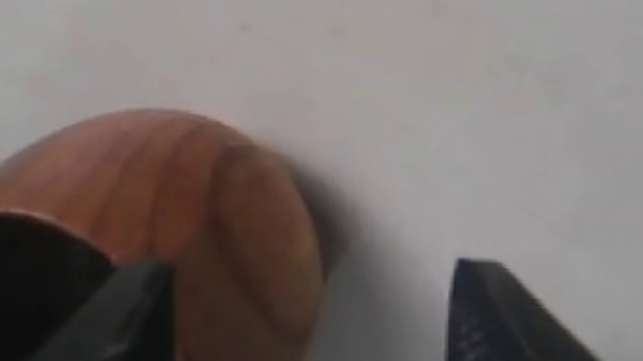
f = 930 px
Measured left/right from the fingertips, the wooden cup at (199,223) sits 1.9 centimetres to the left.
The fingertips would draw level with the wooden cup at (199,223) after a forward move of 4.1 centimetres.
